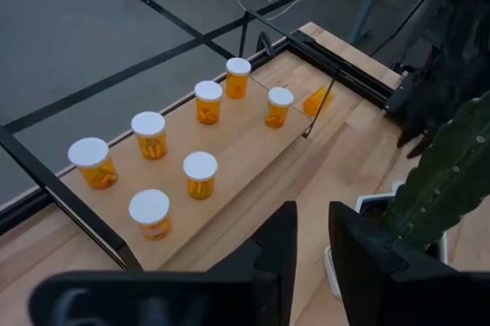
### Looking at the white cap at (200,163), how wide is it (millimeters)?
44

